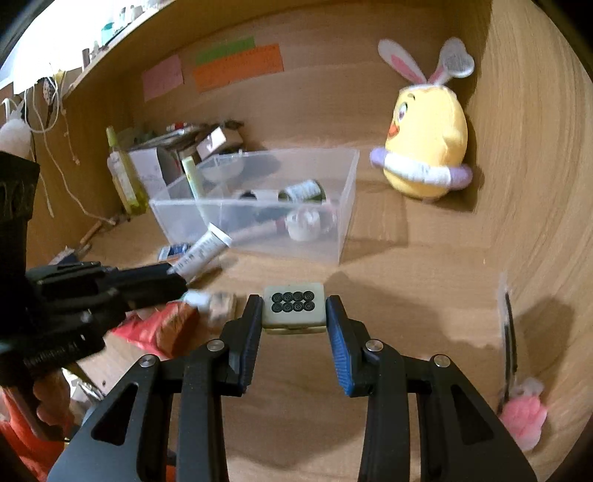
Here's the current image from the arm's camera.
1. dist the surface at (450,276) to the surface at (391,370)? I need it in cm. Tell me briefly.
Best guess: 18.7 centimeters.
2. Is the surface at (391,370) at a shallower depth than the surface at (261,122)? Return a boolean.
True
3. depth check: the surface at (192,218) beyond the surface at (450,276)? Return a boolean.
True
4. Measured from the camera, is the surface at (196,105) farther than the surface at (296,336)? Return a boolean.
True
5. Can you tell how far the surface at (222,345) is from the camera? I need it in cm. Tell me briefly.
It's roughly 7.5 centimeters from the lens.
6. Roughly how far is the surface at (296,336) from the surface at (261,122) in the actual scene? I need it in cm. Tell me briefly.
41.7 centimeters or so.
